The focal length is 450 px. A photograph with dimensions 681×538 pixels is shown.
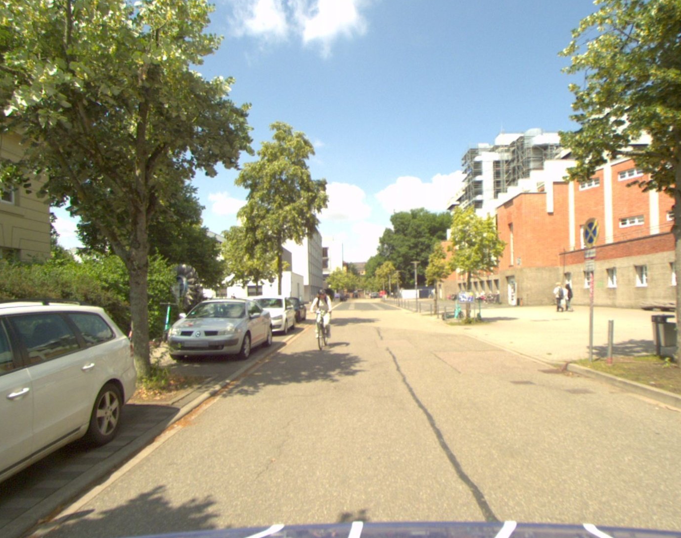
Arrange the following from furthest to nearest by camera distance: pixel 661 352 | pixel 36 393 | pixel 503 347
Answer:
pixel 503 347, pixel 661 352, pixel 36 393

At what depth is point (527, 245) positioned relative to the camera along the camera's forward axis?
116ft

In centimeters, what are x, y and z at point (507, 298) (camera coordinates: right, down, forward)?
(1491, 266, 3936)

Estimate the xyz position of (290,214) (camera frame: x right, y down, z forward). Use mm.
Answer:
(-1999, -2219, 18921)

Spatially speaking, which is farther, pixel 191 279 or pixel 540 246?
pixel 540 246

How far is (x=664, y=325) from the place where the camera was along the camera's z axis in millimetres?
8753

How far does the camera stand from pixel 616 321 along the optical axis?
66.4ft

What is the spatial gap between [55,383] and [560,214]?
37.6 metres

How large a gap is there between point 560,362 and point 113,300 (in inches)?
497

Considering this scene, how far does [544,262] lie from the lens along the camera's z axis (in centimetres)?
3523

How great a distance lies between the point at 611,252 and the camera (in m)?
28.1

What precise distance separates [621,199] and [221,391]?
33.5 meters

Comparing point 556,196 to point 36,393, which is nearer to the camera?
point 36,393

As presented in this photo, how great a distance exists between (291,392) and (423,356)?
17.0ft

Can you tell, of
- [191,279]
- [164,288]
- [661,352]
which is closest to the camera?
[661,352]

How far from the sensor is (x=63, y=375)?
4.11 meters

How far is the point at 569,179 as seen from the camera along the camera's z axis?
326 inches

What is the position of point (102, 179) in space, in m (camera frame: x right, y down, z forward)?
(-3.40, -1.27, 6.79)

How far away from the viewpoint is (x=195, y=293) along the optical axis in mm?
24744

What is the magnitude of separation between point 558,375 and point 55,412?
8586 millimetres

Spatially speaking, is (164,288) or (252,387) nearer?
(252,387)

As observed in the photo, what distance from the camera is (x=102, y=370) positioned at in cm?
471

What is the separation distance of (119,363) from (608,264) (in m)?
30.6
